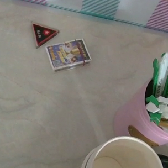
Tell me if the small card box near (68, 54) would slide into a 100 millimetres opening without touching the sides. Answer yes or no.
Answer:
Yes
